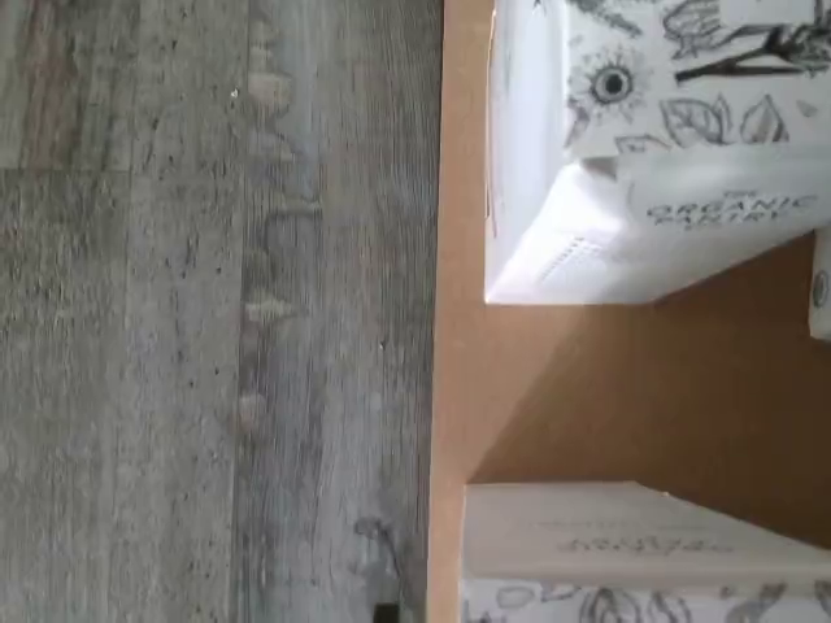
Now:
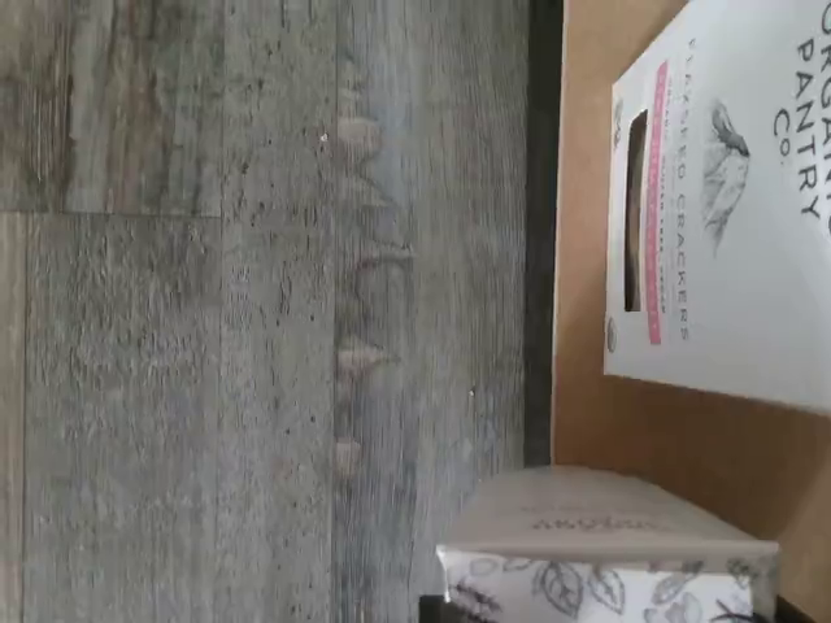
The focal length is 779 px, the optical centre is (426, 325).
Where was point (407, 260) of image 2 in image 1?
[316, 213]
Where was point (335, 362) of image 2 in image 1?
[242, 315]
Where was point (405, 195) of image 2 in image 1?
[315, 148]
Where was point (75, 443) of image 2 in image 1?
out of view
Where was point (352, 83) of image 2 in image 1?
[264, 42]
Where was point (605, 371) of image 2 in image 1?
[487, 299]
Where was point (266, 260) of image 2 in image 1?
[174, 212]
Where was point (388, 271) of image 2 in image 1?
[298, 224]
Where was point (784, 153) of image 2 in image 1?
out of view
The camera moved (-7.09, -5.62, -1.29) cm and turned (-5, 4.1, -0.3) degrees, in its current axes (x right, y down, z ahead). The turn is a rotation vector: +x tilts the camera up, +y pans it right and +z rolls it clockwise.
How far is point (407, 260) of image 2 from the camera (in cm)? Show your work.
Match in image 1: (316, 213)
Lens distortion: small
Without the rotation = (316, 213) rotated by (5, -4.1, 0.3) degrees = (257, 140)
Parallax in x = 257 - 407 = -150 px
Pixels from centre = 257 - 426 = -169 px
Depth = (focal length * move right - pixels from centre * move ahead) / parallax = (779 * (-7.09) - (-169) * (-1.29)) / (-150) = (-5523.11 - 218.01) / (-150) = -5741.12 / (-150) = 38.3 cm
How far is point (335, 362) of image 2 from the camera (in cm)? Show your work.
Match in image 1: (242, 315)
Lens distortion: small
Without the rotation = (242, 315) rotated by (5, -4.1, 0.3) degrees = (181, 245)
Parallax in x = 181 - 335 = -154 px
Pixels from centre = 181 - 426 = -245 px
Depth = (focal length * move right - pixels from centre * move ahead) / parallax = (779 * (-7.09) - (-245) * (-1.29)) / (-154) = (-5523.11 - 316.05) / (-154) = -5839.16 / (-154) = 37.9 cm
